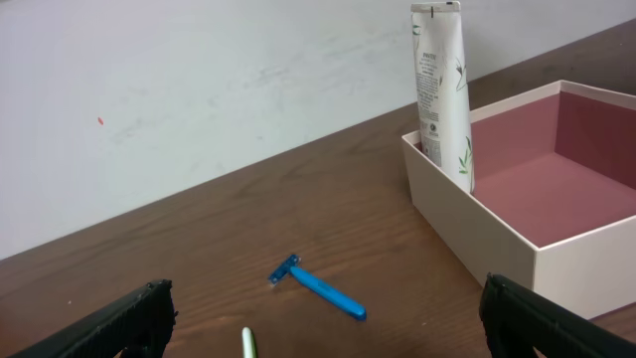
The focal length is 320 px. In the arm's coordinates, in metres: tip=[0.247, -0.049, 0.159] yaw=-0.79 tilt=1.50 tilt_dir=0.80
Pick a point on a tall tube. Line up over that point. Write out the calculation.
Tall tube: pixel (443, 89)
Going straight down, the gripper lands: below the image
Gap right in the image ≈ 0.105 m
Gap up in the image ≈ 0.221 m
Image right, in the arm's axes = (cos(yaw), sin(yaw)) = (cos(-0.79), sin(-0.79)) = (0.704, -0.710)
Image up, in the arm's axes = (-sin(yaw), cos(yaw)) = (0.710, 0.704)
Move = gap right × image right + gap up × image up = 0.105 × (0.704, -0.710) + 0.221 × (0.710, 0.704) = (0.231, 0.081) m
Goal = tip + move = (0.247, -0.049) + (0.231, 0.081) = (0.478, 0.032) m
Distance to move = √(0.231² + 0.081²) = 0.245 m
Already lined up (within 0.02 m)? 0.245 ≥ 0.02, so no
